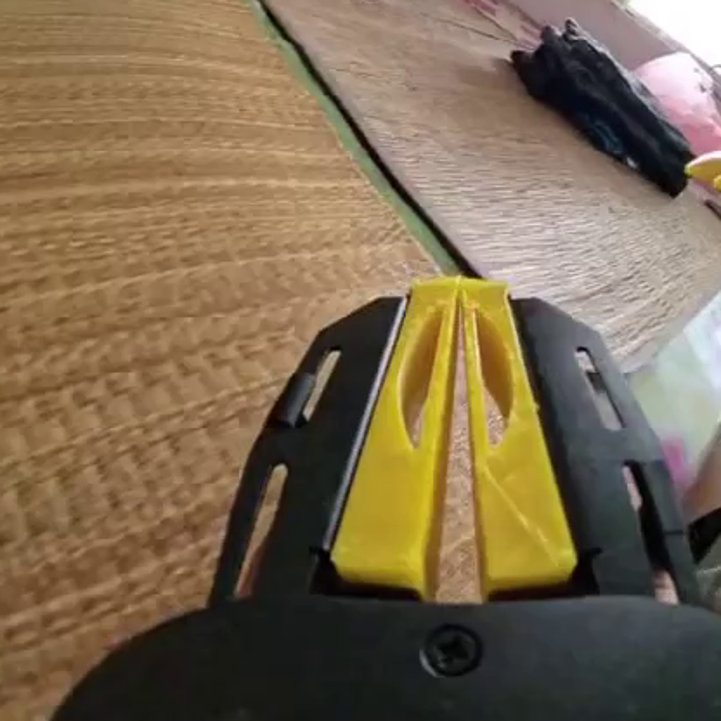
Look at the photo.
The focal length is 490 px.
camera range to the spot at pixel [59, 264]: 0.31 m
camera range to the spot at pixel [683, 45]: 1.81 m
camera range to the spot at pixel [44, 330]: 0.28 m
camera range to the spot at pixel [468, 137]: 0.73 m
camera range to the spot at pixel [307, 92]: 0.58 m
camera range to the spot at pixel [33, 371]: 0.27 m
